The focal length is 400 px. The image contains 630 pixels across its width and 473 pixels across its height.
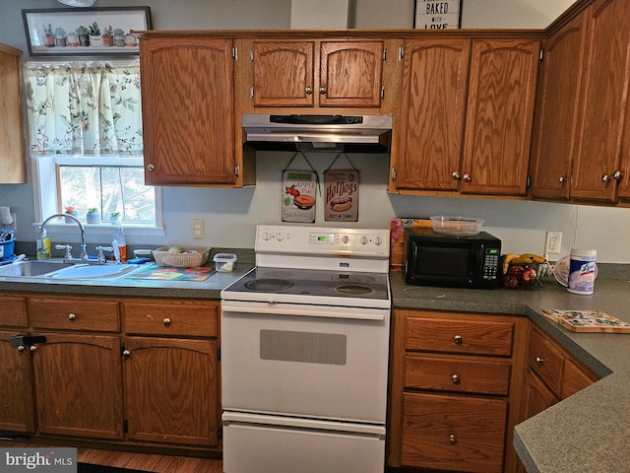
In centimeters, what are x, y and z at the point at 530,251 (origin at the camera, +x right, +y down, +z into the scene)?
(126, 9, 234)

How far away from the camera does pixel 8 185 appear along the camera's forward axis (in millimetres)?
2635

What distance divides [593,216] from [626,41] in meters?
1.15

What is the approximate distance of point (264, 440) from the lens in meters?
1.89

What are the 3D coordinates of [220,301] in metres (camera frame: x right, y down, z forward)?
(-0.46, 0.31, 1.92)

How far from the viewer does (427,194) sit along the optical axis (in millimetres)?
2098

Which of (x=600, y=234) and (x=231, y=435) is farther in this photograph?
(x=600, y=234)

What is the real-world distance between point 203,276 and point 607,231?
2.27 metres

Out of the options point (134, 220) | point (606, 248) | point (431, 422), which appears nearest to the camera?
point (431, 422)

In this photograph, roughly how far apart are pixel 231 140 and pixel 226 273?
0.73 m

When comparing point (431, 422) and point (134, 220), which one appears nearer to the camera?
point (431, 422)

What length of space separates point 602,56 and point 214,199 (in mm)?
2055

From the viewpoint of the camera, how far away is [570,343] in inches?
52.7

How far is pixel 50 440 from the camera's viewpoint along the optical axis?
2.13 m

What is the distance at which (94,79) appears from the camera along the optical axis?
243cm

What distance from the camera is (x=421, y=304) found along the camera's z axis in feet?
5.94

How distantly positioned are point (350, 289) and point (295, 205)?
2.44 ft

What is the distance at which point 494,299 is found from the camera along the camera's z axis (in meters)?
1.82

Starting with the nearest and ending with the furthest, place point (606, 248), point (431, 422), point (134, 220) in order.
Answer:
point (431, 422) → point (606, 248) → point (134, 220)

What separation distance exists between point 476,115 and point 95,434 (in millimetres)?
2525

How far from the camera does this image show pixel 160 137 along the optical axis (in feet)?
7.13

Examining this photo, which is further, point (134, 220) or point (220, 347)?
point (134, 220)

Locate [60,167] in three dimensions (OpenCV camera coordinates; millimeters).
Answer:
(-1717, -468, 2697)
